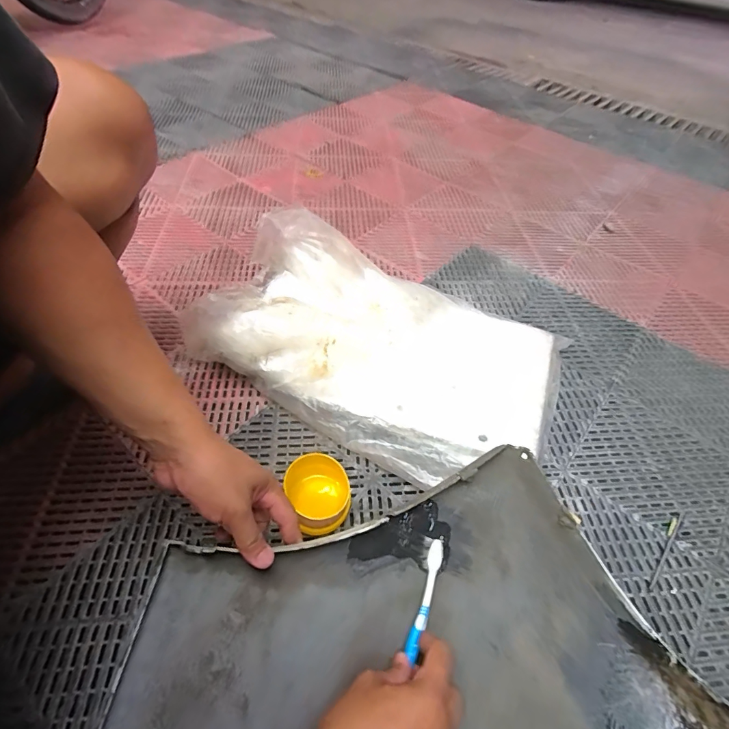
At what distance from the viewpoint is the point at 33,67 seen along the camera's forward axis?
0.272 m

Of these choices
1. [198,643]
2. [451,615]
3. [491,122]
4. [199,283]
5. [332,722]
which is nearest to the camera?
[332,722]

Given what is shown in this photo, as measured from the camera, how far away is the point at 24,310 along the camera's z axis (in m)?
0.302

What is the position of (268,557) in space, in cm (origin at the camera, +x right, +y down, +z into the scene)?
(-8.6, 17.4, 38.2)

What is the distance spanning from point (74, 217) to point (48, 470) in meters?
0.406

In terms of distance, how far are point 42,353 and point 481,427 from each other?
50.2 cm

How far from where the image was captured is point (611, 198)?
3.730 ft

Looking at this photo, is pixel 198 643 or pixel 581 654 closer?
pixel 198 643

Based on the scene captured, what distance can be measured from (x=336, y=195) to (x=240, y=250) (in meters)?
0.325

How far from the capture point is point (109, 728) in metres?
0.321

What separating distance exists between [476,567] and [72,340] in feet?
1.465

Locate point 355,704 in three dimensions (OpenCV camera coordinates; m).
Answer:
(-0.006, 0.252, 0.318)

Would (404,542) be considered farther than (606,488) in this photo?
No

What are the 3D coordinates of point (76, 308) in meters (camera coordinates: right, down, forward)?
(-0.220, -0.044, 0.318)

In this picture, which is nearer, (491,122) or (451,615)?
(451,615)

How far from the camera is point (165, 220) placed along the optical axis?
965 mm

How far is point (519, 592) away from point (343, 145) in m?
1.273

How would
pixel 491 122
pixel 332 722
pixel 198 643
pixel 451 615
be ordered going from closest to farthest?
pixel 332 722 < pixel 198 643 < pixel 451 615 < pixel 491 122

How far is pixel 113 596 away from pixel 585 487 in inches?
24.35

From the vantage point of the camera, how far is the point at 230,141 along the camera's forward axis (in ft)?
4.220

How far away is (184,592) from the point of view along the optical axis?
14.76 inches

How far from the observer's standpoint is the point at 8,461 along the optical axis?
574mm

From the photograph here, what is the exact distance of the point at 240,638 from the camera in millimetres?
379
